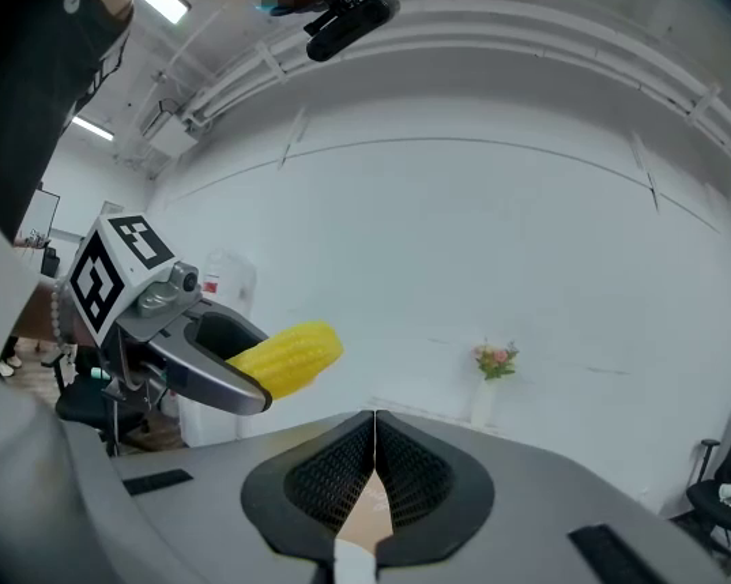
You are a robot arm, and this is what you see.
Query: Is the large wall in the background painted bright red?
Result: No, it's white.
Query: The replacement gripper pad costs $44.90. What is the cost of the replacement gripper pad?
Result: $44.90
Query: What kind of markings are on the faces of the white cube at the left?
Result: The cube's faces have black-and-white square marker patterns.
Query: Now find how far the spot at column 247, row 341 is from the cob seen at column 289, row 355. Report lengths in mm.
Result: 92
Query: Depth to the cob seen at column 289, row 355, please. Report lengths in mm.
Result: 145
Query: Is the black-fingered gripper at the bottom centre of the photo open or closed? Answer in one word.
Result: Closed
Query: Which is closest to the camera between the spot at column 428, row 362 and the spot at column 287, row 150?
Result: spot at column 428, row 362
